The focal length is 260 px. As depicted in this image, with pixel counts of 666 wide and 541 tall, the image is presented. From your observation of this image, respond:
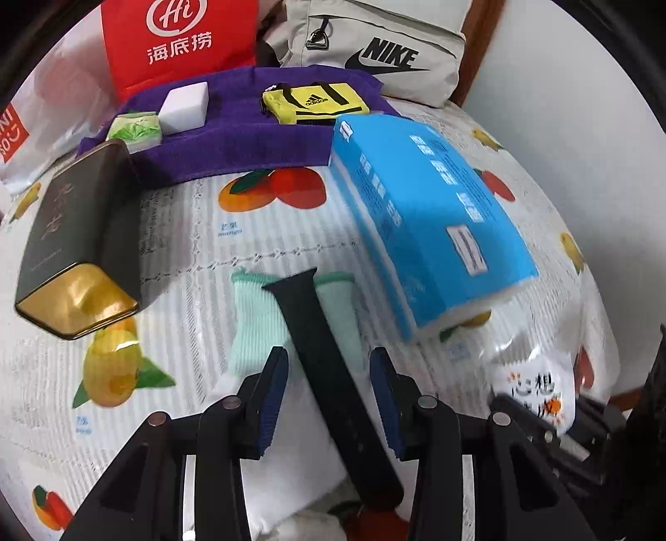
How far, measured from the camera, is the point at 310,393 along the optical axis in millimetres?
124

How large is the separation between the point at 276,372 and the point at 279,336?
0.036 m

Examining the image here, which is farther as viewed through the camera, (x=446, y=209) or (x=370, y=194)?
(x=370, y=194)

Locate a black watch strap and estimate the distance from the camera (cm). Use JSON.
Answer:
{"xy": [308, 316], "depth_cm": 13.8}

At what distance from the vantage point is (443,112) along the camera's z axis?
1.135 ft

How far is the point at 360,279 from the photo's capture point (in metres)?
0.161

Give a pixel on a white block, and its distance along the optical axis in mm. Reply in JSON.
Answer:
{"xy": [185, 106], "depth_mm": 181}

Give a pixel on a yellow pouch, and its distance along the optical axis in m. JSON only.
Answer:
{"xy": [316, 102], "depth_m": 0.223}

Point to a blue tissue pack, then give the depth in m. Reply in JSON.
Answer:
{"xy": [428, 217], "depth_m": 0.115}

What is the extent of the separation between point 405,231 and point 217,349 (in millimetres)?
115

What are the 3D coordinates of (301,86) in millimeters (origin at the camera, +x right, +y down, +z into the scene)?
(-34, -245, 236)

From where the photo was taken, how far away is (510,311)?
0.167 meters

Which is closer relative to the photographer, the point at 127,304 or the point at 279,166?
the point at 127,304

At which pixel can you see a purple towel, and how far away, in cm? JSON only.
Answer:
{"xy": [249, 137], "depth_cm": 16.4}

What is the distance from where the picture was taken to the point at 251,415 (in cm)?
7.1

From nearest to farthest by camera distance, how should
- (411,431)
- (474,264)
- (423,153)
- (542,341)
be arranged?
(411,431) < (474,264) < (423,153) < (542,341)

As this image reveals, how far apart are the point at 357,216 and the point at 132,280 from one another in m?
0.153

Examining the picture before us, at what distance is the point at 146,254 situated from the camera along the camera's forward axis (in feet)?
0.476

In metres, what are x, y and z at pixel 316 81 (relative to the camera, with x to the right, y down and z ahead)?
(-0.016, -0.274, 0.255)

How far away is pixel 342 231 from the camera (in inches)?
6.92

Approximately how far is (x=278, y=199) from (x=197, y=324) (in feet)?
0.351

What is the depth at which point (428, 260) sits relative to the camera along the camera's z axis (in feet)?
0.353

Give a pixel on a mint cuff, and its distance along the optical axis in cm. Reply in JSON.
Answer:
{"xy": [249, 316], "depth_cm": 13.6}
